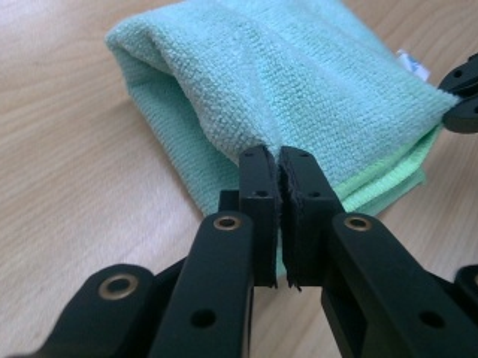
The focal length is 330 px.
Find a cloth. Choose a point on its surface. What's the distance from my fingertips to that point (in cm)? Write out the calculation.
Where the fingertips would meet: pixel (266, 165), depth ~ 10.8 cm
Cloth: pixel (269, 72), depth ~ 11.9 cm
Forward = object depth - fingertip depth = 11.9 - 10.8 = 1.1 cm
Right of the fingertips ~ 0.2 cm
Down from the fingertips ~ -3.5 cm
Total distance = sqrt(forward**2 + right**2 + down**2) = sqrt(1.1**2 + 0.2**2 + (-3.5)**2) = 3.7 cm
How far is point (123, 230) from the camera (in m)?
0.136
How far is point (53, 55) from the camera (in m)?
0.165
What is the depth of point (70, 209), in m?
0.136
